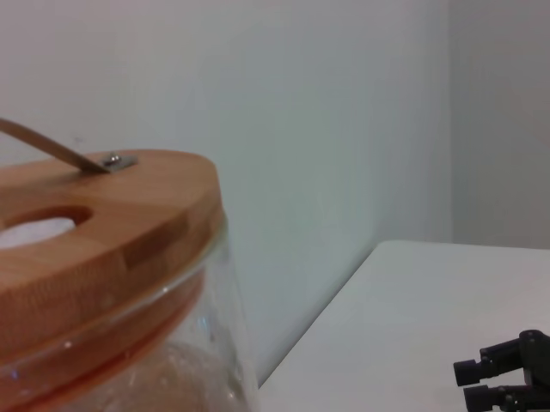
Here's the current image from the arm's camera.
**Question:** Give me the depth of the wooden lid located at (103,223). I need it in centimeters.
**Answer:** 13.6 centimeters.

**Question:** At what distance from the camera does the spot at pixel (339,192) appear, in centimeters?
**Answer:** 70.6 centimeters.

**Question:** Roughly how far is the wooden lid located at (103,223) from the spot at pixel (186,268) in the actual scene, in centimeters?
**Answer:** 2.4 centimeters.

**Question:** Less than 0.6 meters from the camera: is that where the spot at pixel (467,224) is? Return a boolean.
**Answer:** False

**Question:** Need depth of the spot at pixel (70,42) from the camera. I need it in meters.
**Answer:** 0.336 meters.

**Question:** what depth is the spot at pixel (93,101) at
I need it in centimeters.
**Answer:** 36.0 centimeters.

